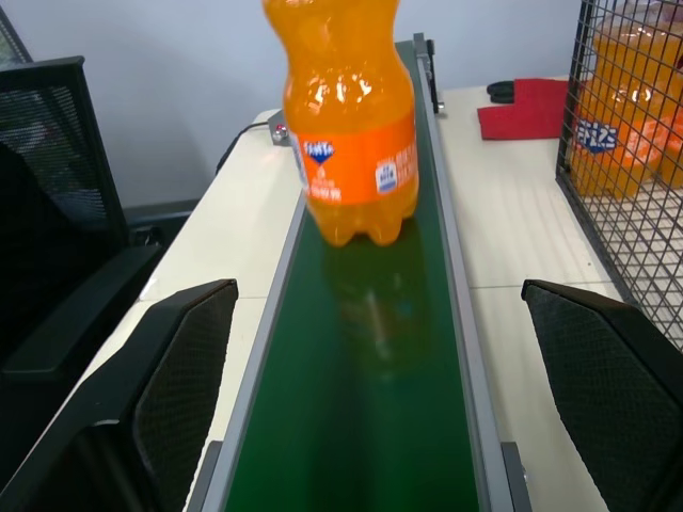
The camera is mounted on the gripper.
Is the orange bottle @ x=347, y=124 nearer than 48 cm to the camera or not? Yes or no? Yes.
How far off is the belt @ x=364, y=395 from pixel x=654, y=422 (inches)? Estimated: 4.1 in.
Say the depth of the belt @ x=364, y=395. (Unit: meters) Roughly 0.154 m.
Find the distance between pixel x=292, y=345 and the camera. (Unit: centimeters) Its depth is about 17.9 cm.
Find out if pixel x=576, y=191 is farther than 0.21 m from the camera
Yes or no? Yes.
